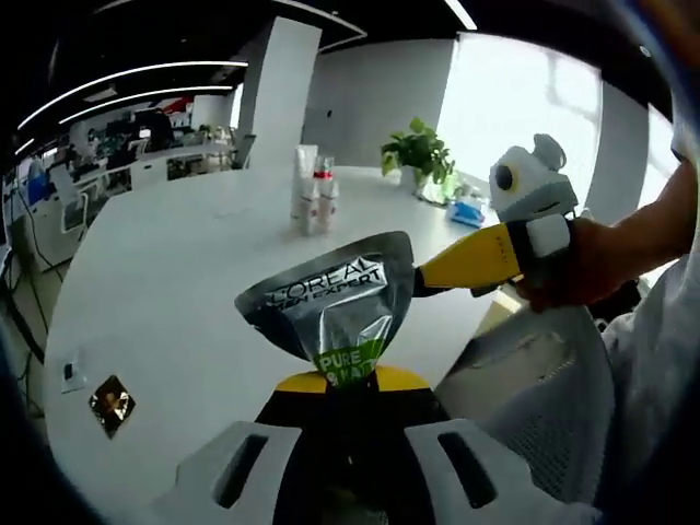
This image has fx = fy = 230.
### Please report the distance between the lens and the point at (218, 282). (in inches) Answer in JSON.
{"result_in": 12.0}

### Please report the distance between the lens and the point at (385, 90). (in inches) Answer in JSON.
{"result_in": 91.3}

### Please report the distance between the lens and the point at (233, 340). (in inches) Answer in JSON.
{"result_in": 9.1}

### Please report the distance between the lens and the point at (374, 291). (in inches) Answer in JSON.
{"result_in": 4.0}

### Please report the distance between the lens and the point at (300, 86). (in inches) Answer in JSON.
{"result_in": 90.7}

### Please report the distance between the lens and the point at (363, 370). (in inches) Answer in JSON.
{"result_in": 3.6}

